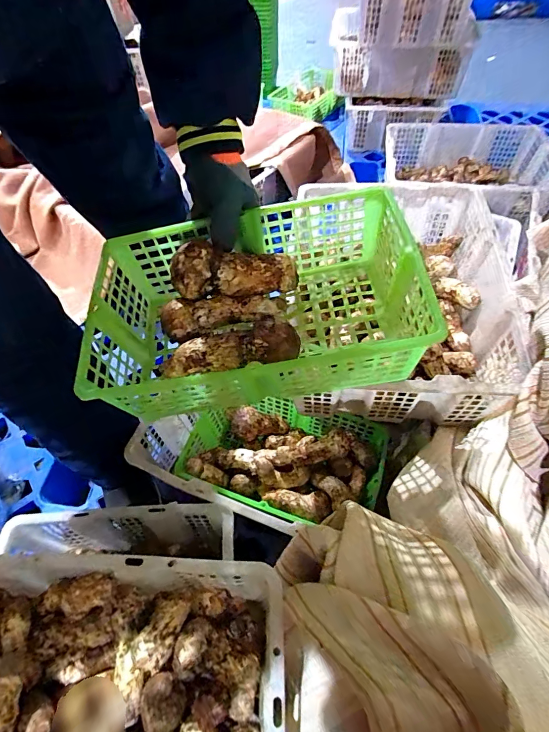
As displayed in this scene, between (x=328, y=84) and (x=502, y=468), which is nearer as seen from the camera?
(x=502, y=468)

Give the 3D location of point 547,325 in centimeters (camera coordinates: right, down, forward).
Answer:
(30.6, -4.6, 42.2)

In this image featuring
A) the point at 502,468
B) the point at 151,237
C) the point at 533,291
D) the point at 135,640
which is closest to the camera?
the point at 135,640

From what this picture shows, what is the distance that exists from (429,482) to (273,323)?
0.34m

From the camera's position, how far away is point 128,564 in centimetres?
39.7

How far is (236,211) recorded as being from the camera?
0.42 m

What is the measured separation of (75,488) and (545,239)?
39.05 inches

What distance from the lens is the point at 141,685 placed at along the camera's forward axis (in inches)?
14.92

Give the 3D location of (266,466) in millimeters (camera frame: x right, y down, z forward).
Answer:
(-13, 174, 657)

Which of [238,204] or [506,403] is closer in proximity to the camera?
[238,204]

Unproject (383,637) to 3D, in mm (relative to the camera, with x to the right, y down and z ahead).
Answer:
(92, 230, 319)

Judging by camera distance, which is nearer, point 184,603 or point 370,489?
point 184,603

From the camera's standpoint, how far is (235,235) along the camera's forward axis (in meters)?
0.45

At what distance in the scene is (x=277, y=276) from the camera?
0.45 m

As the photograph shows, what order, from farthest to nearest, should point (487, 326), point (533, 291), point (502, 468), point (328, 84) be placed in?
1. point (328, 84)
2. point (533, 291)
3. point (487, 326)
4. point (502, 468)

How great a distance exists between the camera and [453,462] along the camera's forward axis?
1.822 ft

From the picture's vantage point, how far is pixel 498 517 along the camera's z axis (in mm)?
480

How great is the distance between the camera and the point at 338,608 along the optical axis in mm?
350

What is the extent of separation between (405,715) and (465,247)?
0.70 meters

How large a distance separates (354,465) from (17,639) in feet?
1.68

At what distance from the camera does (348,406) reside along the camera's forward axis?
0.61 m

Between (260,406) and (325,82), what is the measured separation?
1462 millimetres

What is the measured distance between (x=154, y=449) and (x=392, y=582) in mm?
472
